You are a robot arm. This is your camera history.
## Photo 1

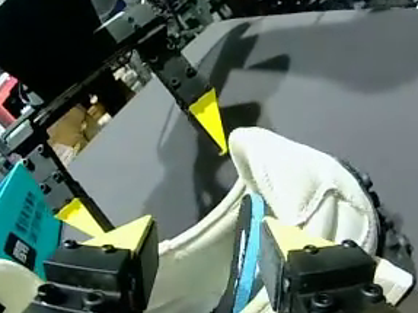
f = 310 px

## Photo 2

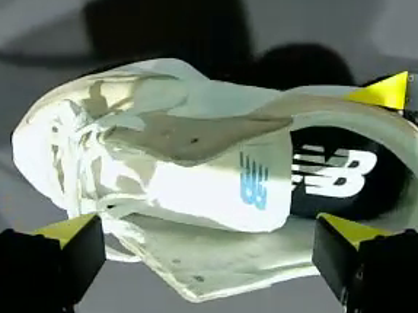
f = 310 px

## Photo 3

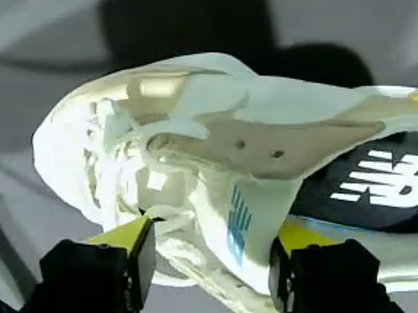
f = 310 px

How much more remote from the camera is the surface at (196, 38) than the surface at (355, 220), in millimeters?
Looks like 40 millimetres.
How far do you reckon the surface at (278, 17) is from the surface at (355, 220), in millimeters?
Best guess: 127 millimetres.
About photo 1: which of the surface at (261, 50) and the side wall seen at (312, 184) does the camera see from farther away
The surface at (261, 50), by depth.
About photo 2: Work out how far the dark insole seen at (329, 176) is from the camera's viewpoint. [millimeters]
That's 164 millimetres.
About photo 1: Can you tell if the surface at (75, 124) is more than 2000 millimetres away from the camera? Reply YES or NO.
YES
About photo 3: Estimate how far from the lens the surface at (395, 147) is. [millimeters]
133 millimetres from the camera.
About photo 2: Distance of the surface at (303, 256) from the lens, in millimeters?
146 millimetres.
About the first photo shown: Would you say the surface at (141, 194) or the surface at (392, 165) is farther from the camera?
The surface at (141, 194) is further away.
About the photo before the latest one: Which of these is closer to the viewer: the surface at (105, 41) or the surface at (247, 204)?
The surface at (247, 204) is nearer.
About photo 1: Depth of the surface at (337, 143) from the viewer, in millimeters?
Estimated at 250 millimetres.
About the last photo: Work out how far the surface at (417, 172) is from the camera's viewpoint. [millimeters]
Approximately 132 millimetres.
